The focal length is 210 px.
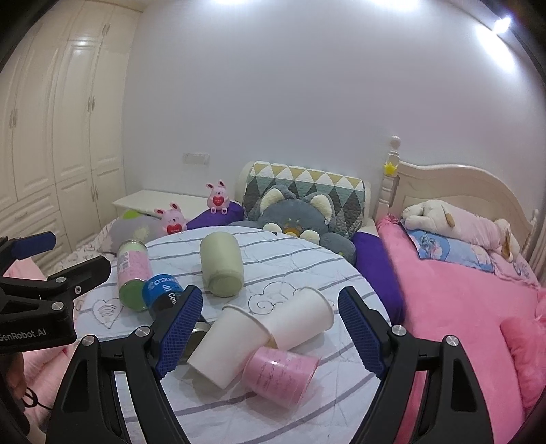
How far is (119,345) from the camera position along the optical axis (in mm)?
61

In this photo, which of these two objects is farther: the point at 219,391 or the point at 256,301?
the point at 256,301

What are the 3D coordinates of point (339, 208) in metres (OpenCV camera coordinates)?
(0.366, -0.135, 1.045)

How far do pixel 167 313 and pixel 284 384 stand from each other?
14.6 centimetres

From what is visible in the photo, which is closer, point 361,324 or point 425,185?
point 361,324

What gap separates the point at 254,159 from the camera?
1287mm

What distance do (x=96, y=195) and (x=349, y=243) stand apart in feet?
6.671

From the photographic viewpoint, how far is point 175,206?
0.708 metres

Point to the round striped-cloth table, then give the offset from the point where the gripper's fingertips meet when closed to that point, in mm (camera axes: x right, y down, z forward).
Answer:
(307,260), offset (84, 20, 328)

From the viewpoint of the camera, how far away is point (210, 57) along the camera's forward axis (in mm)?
1034

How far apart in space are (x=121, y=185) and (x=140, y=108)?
0.785m

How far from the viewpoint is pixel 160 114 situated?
1.321 m

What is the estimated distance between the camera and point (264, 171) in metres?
1.159

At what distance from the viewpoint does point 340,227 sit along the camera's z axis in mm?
1036

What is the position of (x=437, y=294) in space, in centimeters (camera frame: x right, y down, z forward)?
(61.4, 21.8, 56.1)

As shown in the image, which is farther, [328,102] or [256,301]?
[328,102]

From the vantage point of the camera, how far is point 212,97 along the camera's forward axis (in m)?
1.171

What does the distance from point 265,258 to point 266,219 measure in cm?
57.8
